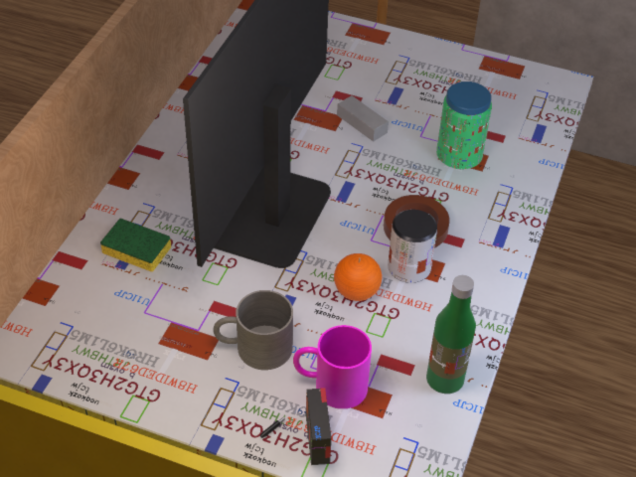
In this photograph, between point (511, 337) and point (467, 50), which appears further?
point (511, 337)

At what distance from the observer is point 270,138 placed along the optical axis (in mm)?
1754

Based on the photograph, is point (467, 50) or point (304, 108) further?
point (467, 50)

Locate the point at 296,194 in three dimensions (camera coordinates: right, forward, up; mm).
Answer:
(-38, 1956, 80)

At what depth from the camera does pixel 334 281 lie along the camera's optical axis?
179.0 cm

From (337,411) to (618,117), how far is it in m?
1.632

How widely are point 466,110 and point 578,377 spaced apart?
0.916 m

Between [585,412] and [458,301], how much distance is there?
108.0 cm

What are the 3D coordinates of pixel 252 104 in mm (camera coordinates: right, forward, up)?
(-100, 1663, 205)

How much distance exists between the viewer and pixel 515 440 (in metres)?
2.436

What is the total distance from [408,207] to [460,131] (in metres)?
0.166

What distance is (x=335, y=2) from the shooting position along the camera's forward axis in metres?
3.546

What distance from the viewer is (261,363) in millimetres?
1692

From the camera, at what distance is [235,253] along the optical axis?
73.32 inches

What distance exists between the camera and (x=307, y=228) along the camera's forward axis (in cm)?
190.1

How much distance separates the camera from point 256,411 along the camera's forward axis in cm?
165.3

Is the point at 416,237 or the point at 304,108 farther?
the point at 304,108
